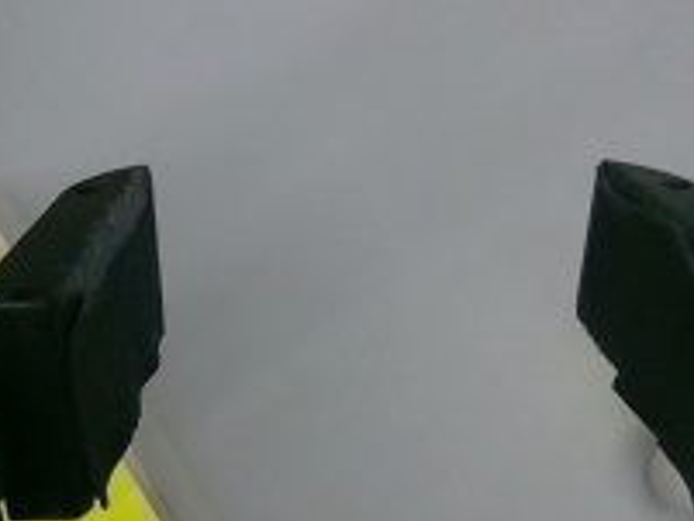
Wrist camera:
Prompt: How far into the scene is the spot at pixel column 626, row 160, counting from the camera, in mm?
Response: about 313 mm

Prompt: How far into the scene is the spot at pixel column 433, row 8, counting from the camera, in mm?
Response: about 325 mm

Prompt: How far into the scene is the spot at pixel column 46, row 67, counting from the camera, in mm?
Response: about 299 mm

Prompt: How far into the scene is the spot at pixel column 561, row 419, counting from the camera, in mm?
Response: about 279 mm

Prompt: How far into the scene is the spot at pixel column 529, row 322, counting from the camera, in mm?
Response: about 289 mm

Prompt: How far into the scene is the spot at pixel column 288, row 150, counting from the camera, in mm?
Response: about 299 mm

